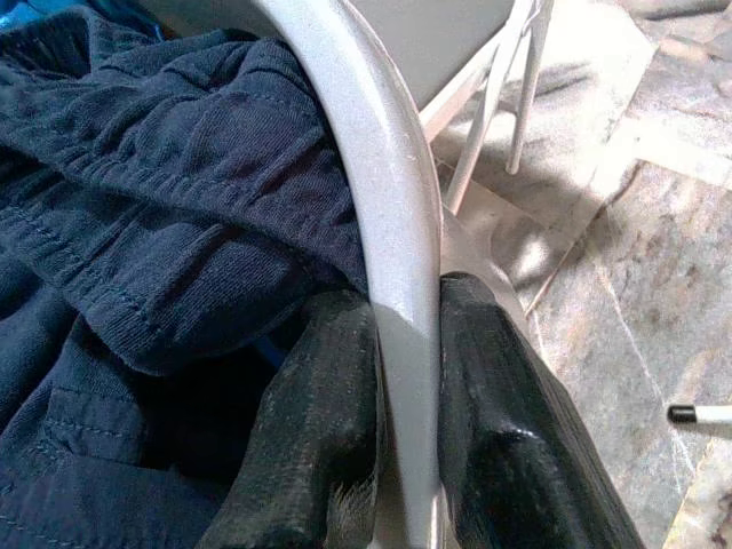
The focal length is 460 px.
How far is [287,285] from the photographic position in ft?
0.30

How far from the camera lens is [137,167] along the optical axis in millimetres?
96

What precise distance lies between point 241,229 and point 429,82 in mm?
429

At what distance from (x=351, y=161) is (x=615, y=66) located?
1.18 m

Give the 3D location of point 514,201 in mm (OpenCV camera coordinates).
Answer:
(281, -133, 891)

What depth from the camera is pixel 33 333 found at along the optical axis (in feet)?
0.36

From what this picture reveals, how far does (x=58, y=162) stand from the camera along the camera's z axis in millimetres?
100

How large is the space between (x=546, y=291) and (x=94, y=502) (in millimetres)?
799

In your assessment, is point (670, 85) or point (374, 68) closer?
point (374, 68)

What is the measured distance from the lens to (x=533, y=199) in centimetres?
89.0

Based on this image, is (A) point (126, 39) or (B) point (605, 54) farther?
(B) point (605, 54)

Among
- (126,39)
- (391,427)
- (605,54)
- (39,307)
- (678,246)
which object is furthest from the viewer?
(605,54)

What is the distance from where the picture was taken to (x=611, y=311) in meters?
0.78

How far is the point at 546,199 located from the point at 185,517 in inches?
35.36

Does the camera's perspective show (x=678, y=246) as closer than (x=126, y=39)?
No

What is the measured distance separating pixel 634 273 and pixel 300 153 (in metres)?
0.86

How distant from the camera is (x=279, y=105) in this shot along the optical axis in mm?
98

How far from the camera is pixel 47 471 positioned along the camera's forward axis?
94 millimetres

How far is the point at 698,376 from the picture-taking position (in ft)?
2.35

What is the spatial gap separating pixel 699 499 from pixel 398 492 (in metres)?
0.77

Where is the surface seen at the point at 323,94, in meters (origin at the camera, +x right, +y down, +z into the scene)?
(-0.009, -0.034, 0.089)

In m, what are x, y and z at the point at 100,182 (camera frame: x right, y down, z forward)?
(-0.056, -0.019, 0.096)

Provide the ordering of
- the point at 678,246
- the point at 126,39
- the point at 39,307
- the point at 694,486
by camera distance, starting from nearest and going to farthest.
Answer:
the point at 39,307 → the point at 126,39 → the point at 694,486 → the point at 678,246
